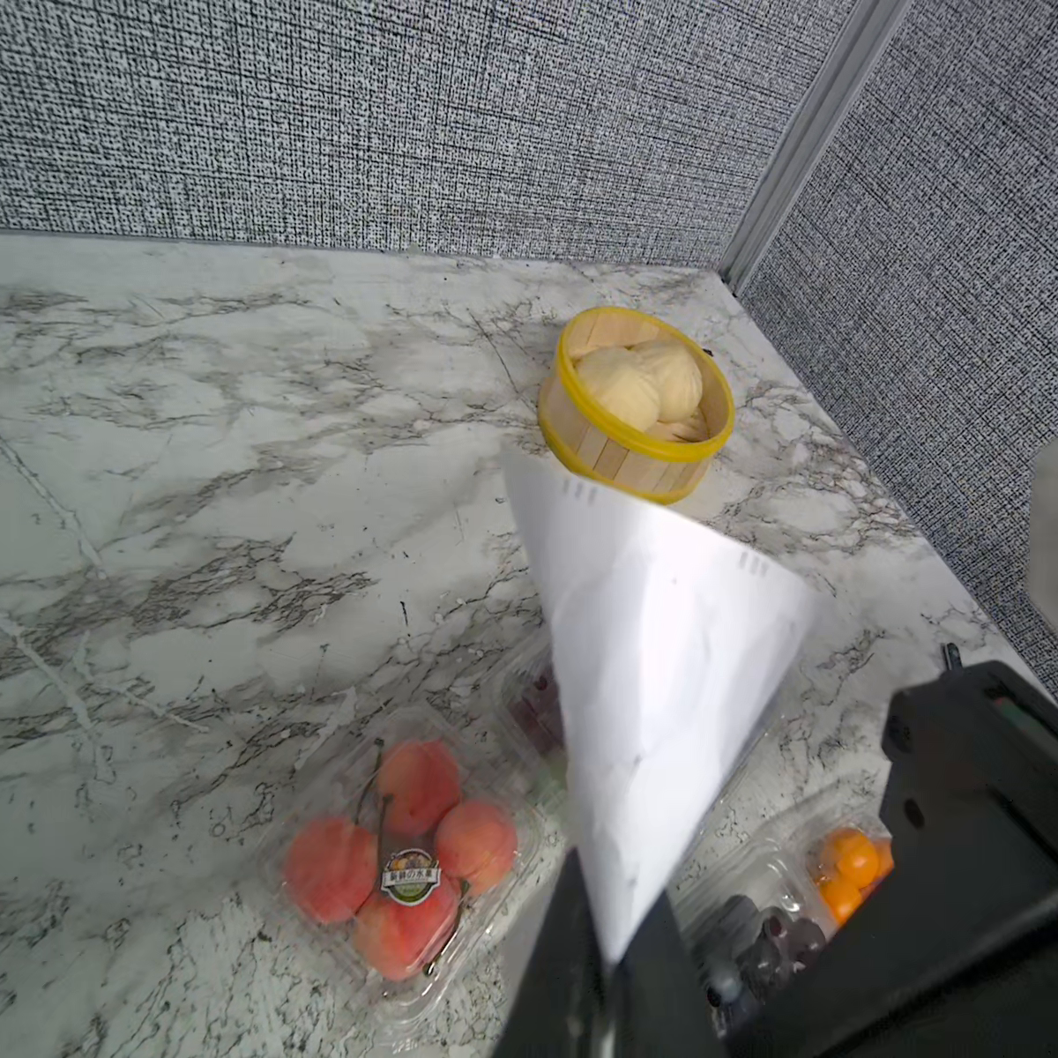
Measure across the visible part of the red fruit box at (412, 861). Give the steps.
Physical span ≈ 12.3 cm
Opposite edges: (303, 768), (498, 935)
Span in the image = √((498 − 303)² + (935 − 768)²) = 257 px
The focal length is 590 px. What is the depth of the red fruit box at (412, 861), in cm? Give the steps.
Distance = focal length × physical span / span in the image = 590 × 12.3 / 257 = 28.2 cm
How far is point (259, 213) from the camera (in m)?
0.483
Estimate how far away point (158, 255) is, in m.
0.429
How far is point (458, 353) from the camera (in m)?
0.501
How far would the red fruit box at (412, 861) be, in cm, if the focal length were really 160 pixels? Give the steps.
Distance = focal length × physical span / span in the image = 160 × 12.3 / 257 = 7.7 cm
